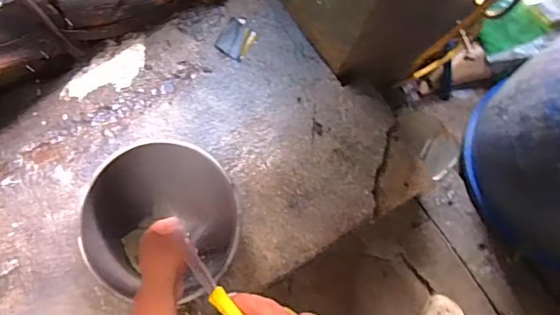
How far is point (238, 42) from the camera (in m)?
0.980
